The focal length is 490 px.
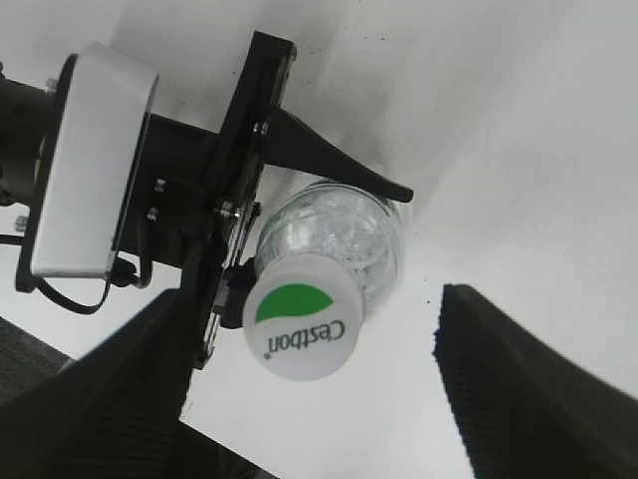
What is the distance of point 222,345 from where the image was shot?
352mm

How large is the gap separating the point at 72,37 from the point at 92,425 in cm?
33.7

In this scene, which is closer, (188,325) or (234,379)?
(188,325)

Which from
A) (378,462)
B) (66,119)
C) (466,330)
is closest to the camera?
(466,330)

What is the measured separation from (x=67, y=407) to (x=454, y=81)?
0.275 m

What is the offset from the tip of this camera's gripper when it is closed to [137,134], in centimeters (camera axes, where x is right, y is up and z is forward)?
(-5.9, 5.4, 3.9)

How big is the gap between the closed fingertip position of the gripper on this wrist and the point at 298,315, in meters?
0.011

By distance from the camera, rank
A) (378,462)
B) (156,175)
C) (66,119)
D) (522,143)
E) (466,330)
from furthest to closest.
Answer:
(378,462) > (522,143) > (156,175) > (66,119) > (466,330)

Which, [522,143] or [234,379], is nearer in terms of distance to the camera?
[522,143]

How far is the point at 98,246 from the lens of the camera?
166 mm

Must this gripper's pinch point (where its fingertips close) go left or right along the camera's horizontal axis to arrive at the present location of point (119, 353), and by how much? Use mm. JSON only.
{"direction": "left", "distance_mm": 35}

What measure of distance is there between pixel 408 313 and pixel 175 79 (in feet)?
0.719

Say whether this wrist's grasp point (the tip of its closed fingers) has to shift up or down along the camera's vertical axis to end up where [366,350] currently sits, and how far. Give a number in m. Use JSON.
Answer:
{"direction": "down", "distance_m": 0.063}

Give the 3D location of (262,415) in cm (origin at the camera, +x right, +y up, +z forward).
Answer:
(-4.2, -14.0, 35.5)

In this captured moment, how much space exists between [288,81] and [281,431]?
24.4 cm

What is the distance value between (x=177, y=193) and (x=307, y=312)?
0.349ft

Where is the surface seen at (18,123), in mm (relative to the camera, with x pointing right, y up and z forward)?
(-138, 45, 225)

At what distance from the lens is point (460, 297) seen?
10.8cm

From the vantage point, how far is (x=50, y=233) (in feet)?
0.529

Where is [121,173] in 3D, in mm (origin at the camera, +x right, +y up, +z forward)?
(-66, 16, 162)

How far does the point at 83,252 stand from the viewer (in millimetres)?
165

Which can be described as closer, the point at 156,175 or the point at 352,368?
the point at 156,175

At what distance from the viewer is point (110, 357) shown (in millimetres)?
86

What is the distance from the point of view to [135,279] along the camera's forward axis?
27.5cm

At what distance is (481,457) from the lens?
0.316ft

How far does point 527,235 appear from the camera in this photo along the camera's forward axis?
11.87 inches

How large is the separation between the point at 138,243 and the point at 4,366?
1.778 metres
